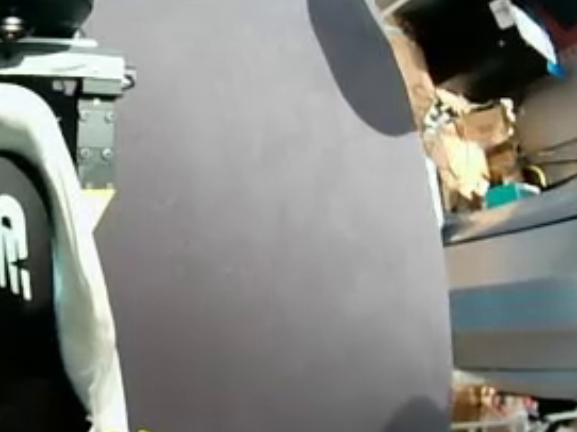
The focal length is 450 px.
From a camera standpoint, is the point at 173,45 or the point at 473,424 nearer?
the point at 173,45

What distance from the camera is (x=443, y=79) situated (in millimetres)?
2019

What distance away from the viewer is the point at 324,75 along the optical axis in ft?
1.363

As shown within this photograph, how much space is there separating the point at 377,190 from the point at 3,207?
1.047 feet

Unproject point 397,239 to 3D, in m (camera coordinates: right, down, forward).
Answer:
(0.105, 0.020, 0.421)

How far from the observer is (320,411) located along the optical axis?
33.2 cm

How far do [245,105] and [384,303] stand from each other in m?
0.205

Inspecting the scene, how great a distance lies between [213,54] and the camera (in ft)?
1.137

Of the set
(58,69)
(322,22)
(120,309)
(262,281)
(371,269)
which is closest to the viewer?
(58,69)

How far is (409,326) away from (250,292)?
18.1cm

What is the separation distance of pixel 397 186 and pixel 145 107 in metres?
0.252

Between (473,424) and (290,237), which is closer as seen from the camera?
(290,237)

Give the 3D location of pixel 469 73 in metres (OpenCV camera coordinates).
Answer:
(0.893, -0.657, 1.936)

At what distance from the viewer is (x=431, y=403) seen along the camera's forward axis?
0.416 m

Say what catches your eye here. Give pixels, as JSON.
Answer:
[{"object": "shoe", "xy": [94, 318]}]

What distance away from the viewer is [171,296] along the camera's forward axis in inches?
10.97

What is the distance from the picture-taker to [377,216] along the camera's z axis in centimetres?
41.1

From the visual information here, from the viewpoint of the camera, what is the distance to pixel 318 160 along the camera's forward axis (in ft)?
1.252
